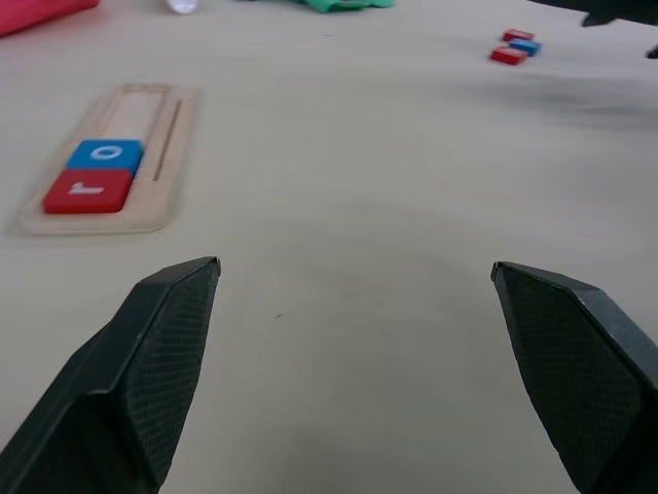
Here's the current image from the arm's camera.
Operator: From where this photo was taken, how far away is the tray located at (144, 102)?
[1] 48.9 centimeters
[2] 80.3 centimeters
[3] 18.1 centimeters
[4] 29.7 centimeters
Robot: 4
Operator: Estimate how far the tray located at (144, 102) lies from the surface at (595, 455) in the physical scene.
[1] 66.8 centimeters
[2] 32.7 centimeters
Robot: 2
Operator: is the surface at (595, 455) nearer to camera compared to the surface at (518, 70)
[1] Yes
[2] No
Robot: 1
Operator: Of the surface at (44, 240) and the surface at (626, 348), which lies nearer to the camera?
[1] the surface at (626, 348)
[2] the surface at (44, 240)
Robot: 1
